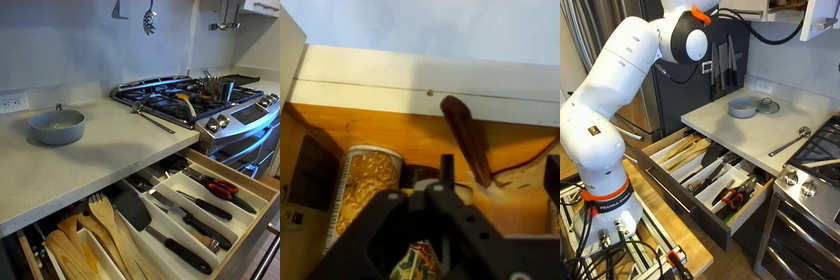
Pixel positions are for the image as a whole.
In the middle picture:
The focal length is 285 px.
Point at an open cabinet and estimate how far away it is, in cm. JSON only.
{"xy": [370, 121], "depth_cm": 20.5}
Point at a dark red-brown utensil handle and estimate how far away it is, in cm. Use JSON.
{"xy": [468, 144], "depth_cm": 20.0}
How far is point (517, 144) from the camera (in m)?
0.22
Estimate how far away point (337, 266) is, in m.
0.08
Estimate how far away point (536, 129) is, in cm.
19.3
